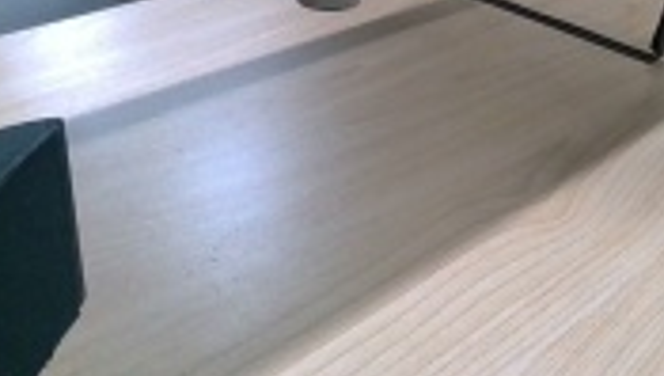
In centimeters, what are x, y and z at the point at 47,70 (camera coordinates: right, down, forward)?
(-22.5, -9.4, 66.0)

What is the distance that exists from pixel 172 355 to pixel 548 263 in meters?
0.207

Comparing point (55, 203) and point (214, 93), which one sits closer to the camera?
point (55, 203)

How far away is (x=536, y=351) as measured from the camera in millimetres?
405

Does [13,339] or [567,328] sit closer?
[13,339]

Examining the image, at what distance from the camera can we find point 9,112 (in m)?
0.600

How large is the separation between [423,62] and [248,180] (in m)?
0.233

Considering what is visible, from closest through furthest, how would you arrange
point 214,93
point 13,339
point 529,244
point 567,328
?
point 13,339 → point 567,328 → point 529,244 → point 214,93

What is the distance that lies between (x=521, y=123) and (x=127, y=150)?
0.281 meters

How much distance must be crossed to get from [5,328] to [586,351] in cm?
36.4

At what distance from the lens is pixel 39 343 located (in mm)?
89

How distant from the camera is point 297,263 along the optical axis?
1.509 feet

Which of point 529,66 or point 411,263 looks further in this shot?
point 529,66

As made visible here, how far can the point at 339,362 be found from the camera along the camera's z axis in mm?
398

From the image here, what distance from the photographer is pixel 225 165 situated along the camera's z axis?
0.548 metres

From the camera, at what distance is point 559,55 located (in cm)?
71.7

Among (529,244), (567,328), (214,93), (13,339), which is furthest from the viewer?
(214,93)

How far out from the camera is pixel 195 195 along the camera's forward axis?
51.6 centimetres

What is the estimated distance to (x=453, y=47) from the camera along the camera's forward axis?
72.3cm

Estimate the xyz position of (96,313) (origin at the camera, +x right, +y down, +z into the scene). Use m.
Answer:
(-0.116, 0.061, 0.425)

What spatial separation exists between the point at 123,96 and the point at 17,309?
0.562 meters

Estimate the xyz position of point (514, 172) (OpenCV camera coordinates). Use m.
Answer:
(0.121, -0.010, 0.545)

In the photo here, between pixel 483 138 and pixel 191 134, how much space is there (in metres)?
0.206
